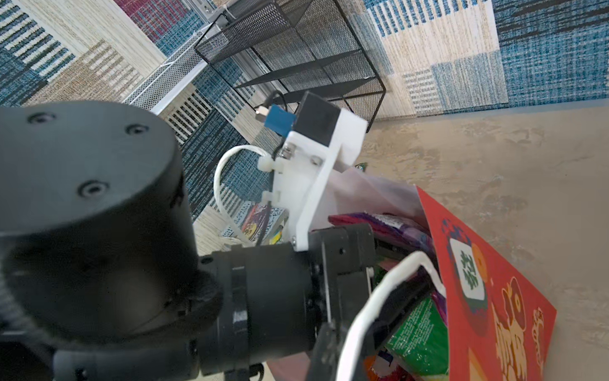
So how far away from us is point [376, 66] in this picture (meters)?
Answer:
0.634 meters, roughly.
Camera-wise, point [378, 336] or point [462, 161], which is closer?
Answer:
Point [378, 336].
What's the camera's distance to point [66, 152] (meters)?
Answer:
Looks like 0.087 meters.
